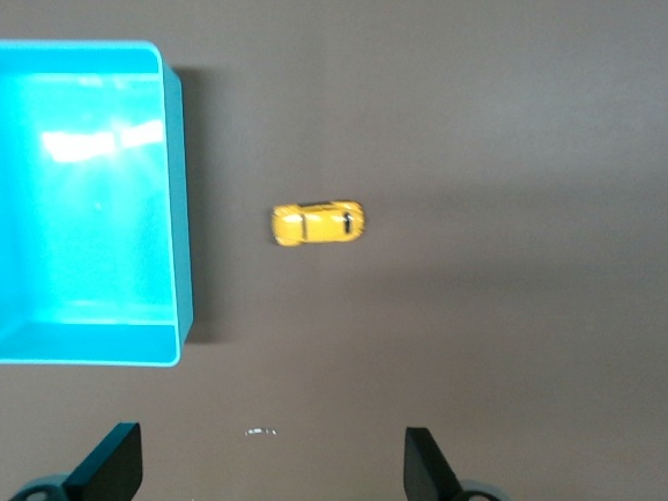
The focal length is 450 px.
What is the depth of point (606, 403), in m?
0.611
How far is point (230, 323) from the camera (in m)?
0.585
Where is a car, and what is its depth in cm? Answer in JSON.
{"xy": [318, 225], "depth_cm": 52.1}
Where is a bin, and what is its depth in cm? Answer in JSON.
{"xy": [177, 207], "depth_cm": 49.0}
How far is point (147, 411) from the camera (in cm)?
62.1
